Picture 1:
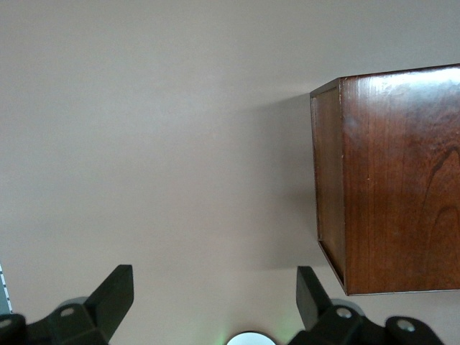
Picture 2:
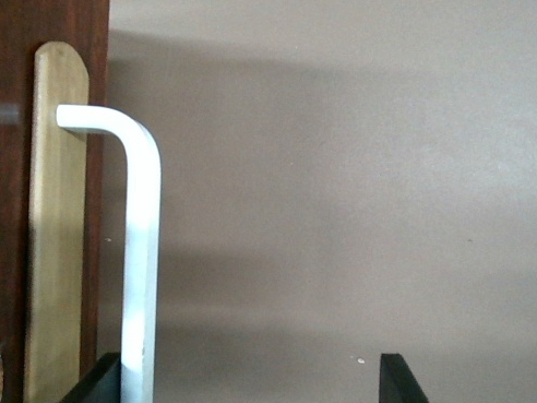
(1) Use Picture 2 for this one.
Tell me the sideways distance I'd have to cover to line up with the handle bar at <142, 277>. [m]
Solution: left: 0.035 meters
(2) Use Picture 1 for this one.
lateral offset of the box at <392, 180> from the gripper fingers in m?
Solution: right: 0.247 meters
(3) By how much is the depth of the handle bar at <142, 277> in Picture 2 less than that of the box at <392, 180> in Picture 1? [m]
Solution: 0.274 meters
